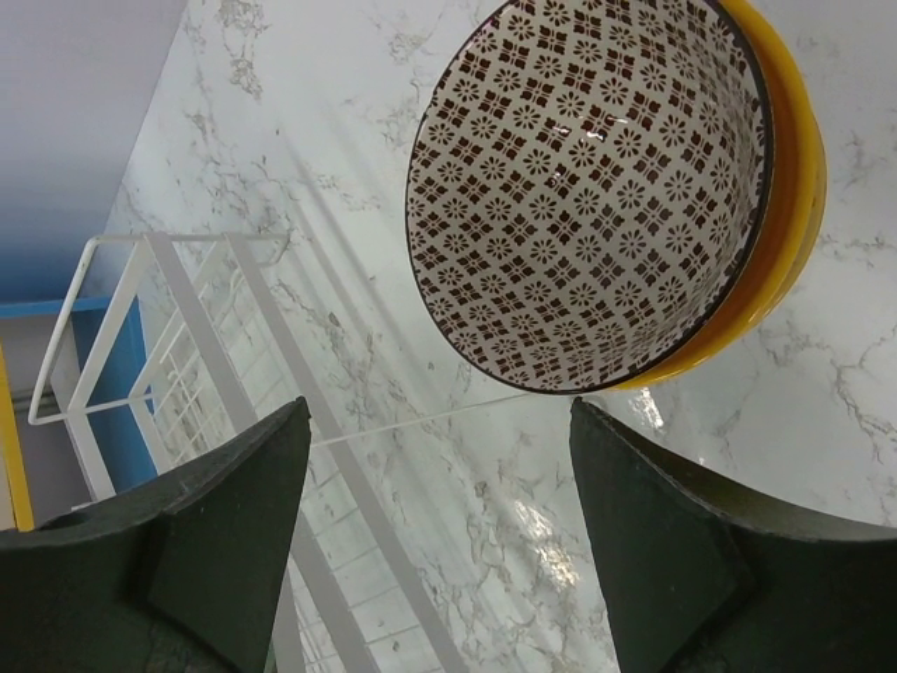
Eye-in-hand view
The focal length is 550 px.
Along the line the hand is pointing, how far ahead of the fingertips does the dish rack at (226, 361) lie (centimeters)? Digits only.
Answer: 11.9
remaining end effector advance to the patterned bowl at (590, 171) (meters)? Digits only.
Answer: 0.093
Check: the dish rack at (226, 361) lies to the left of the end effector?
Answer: Yes.
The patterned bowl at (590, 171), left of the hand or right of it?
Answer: right
